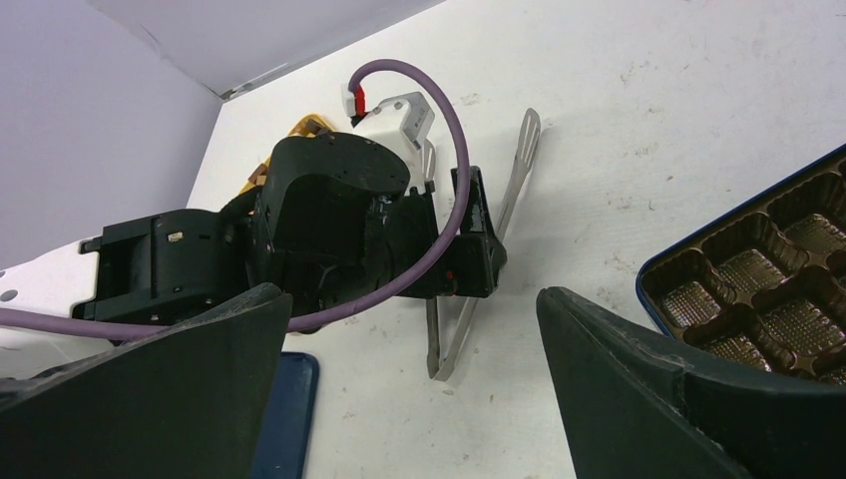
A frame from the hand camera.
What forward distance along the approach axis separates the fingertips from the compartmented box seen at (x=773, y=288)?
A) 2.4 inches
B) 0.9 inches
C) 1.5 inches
A) 2.4 inches
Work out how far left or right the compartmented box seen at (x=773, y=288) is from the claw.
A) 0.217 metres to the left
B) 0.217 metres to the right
B) 0.217 metres to the right
